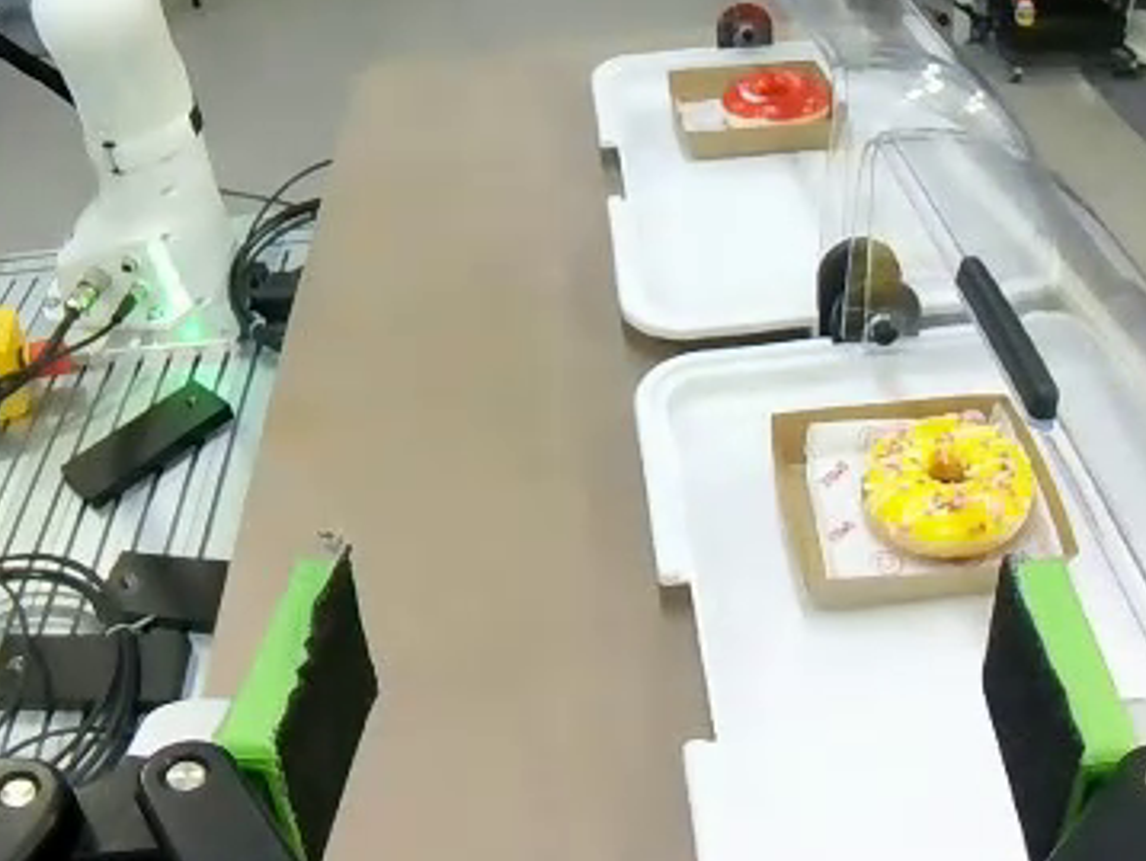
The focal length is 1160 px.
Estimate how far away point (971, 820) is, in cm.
45.2
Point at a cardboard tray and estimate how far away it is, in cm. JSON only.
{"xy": [824, 584], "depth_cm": 56.4}
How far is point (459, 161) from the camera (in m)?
1.01
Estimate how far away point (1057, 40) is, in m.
3.13
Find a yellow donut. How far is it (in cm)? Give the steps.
Pixel: (945, 481)
Endpoints: (862, 488), (1035, 488)
Apparent size = 1035 - 862 = 173 px
Physical size ≈ 9.4 cm
Depth = focal length · physical size / apparent size = 1160 · 9.4 / 173 = 63.0 cm
